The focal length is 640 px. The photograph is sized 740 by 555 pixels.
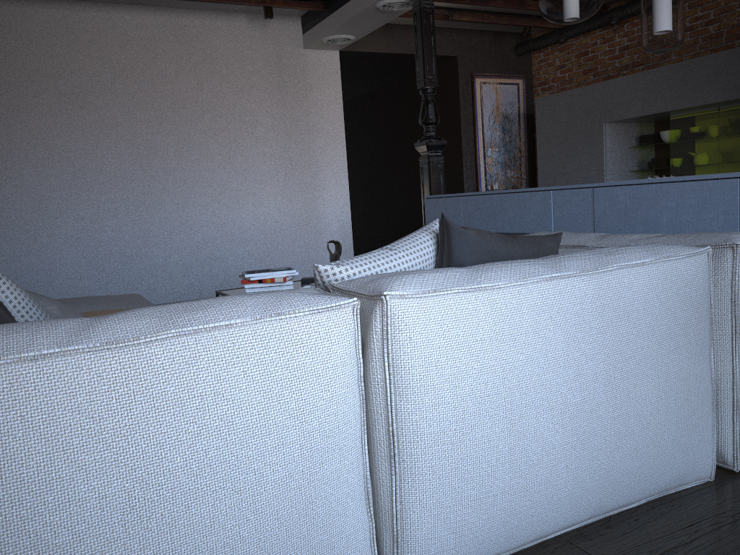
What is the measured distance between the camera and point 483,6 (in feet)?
21.6

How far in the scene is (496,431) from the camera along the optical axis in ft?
4.45

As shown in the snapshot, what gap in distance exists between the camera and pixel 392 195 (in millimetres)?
9115

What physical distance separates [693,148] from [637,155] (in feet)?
2.33

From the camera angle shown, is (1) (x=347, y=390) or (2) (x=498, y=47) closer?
(1) (x=347, y=390)

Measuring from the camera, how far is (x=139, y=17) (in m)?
5.81

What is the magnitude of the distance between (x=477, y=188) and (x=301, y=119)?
231cm

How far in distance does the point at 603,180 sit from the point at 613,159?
9.0 inches

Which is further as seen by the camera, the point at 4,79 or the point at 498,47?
the point at 498,47

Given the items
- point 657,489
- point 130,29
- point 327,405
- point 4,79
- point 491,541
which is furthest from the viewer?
point 130,29

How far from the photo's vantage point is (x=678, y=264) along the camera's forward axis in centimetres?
166

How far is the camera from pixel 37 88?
549 cm

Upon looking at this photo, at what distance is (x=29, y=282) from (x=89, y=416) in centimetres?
522

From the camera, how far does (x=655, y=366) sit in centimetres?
158

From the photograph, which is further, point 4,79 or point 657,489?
point 4,79

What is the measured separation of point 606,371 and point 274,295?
0.80 metres

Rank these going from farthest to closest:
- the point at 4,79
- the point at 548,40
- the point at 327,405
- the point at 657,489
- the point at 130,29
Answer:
1. the point at 548,40
2. the point at 130,29
3. the point at 4,79
4. the point at 657,489
5. the point at 327,405

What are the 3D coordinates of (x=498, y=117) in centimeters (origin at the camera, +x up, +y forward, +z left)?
(196, 767, -154)

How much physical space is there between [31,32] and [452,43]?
4316mm

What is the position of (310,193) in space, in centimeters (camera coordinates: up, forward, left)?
(92, 670, 62)

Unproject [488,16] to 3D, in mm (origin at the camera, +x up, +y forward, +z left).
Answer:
(2795, 6749, -1244)

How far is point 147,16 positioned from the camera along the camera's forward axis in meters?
5.84

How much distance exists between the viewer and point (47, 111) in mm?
5534
